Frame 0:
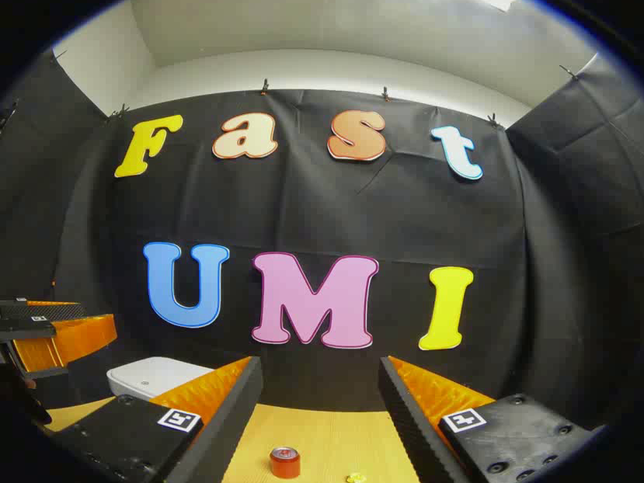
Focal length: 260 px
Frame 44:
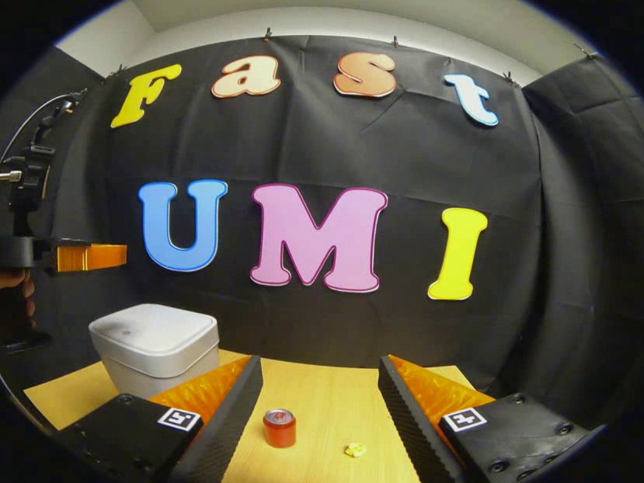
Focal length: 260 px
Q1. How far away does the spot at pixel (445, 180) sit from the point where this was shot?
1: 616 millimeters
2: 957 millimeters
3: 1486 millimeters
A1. 1

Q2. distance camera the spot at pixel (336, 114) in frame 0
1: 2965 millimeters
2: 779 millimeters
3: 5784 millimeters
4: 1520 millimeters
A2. 2

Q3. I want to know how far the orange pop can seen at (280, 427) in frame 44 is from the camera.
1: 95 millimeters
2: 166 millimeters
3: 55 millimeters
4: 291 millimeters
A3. 4

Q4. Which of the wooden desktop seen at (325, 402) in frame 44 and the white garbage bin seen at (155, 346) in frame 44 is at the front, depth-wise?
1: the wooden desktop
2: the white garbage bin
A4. 2

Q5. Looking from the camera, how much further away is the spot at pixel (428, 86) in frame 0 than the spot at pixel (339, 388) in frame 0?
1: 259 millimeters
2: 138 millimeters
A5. 1

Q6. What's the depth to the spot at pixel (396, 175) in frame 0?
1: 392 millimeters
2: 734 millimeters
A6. 2

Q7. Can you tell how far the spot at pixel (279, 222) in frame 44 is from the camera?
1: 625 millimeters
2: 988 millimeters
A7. 1

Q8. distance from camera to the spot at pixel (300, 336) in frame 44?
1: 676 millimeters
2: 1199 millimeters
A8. 1

